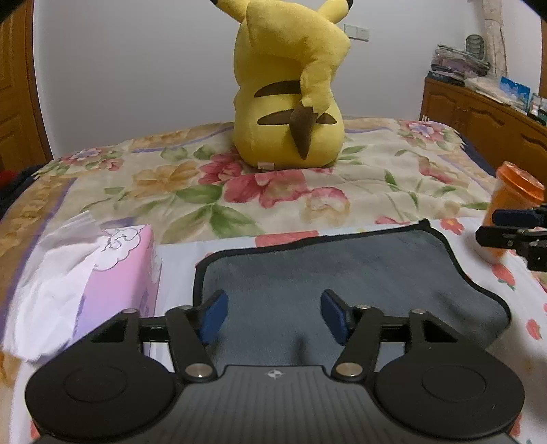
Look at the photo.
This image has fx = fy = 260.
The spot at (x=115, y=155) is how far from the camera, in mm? I'd say 552 mm.
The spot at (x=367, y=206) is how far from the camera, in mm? I'd say 400 mm.
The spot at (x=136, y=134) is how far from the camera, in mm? I'd say 1255 mm.
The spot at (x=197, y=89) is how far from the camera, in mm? I'd say 1190 mm.
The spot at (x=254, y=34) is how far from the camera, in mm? I'd say 329 mm.
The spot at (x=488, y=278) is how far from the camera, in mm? I'd say 250 mm.
